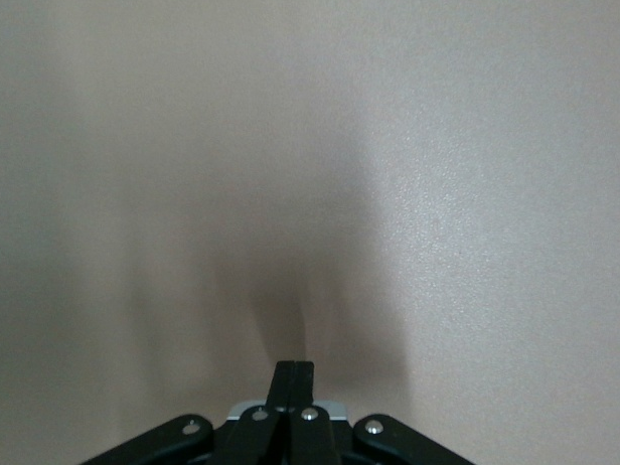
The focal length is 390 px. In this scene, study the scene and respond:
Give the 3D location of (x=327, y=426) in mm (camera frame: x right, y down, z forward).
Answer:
(5, 56, 111)

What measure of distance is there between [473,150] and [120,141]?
0.465 ft

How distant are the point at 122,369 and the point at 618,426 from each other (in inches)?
8.02

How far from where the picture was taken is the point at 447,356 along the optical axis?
151mm

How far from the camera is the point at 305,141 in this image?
0.154m

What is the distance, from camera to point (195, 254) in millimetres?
162

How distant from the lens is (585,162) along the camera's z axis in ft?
0.468

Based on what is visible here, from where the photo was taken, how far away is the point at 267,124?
0.509 ft

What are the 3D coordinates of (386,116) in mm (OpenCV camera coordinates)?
(30, -45, 150)

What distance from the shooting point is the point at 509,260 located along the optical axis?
147mm

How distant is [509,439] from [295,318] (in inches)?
3.83

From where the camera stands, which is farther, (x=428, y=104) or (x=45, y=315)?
(x=45, y=315)

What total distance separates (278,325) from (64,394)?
102 mm

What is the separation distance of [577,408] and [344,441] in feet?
0.328

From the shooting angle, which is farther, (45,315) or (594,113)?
(45,315)

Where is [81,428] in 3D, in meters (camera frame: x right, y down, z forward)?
(-0.101, 0.087, 0.172)

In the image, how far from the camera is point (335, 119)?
15.2 centimetres

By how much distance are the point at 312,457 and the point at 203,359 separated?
3.38 inches

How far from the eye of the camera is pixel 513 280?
14.7 centimetres

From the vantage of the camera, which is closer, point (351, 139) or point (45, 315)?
point (351, 139)

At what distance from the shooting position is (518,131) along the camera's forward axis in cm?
14.4
